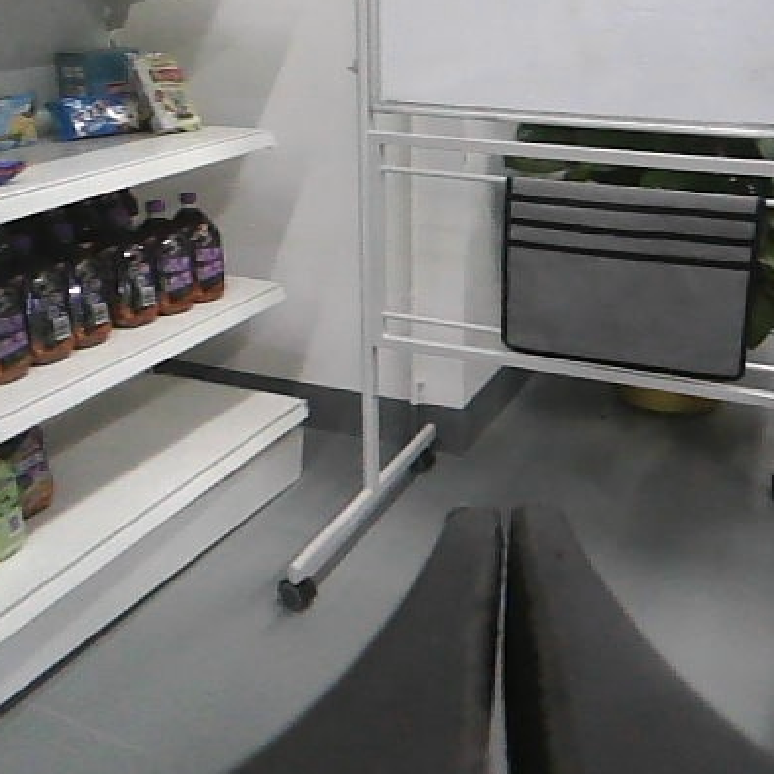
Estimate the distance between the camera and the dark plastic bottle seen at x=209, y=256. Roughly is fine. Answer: 177 cm.
